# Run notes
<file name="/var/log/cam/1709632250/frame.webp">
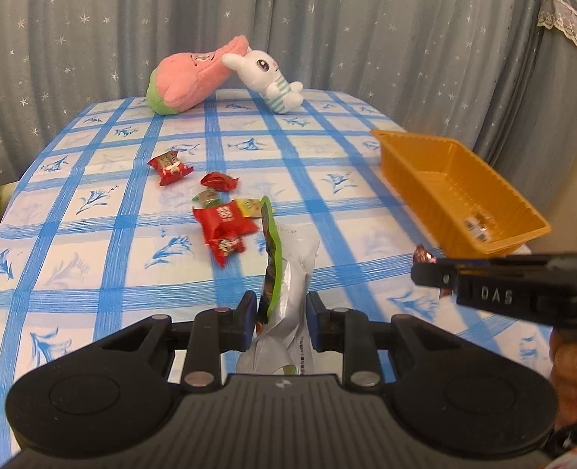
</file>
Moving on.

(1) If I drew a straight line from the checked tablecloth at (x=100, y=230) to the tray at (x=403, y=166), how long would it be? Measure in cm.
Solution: 38.6 cm
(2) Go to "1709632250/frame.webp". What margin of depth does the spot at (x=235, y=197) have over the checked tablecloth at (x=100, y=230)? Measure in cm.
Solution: 7.5 cm
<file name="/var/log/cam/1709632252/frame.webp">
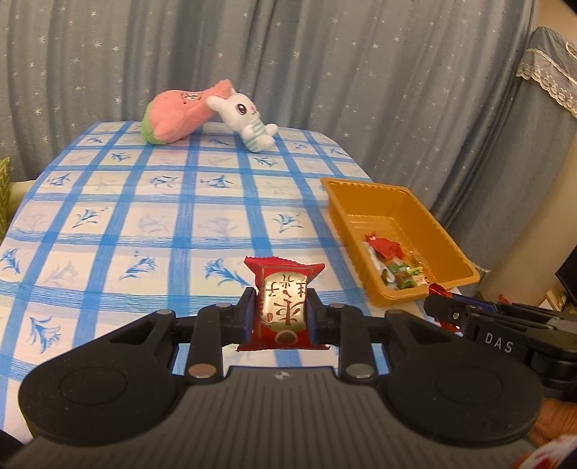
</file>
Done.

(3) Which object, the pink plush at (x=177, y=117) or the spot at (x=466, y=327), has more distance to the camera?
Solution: the pink plush at (x=177, y=117)
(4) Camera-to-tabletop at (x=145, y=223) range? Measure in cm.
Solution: 38.9 cm
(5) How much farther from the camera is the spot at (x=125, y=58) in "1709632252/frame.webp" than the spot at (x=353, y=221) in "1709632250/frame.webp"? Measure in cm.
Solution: 25.6 cm
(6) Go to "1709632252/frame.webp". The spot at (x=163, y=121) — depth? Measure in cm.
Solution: 52.9 cm
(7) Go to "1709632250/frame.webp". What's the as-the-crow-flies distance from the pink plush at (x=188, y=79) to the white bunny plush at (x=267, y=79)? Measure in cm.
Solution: 15.9 cm
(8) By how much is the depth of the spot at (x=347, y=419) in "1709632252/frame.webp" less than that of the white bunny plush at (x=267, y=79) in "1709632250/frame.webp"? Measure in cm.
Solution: 46.7 cm
